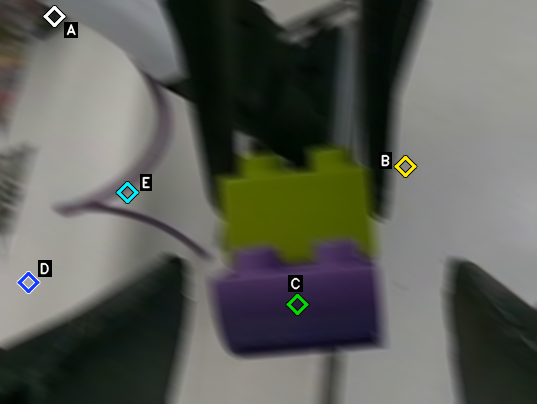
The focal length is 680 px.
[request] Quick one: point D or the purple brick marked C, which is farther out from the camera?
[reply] Point D.
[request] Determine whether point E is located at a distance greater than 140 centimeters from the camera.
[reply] No.
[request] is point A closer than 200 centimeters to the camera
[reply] Yes.
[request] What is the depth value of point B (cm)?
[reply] 51.6 centimeters.
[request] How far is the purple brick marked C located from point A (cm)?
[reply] 100.8 centimeters.
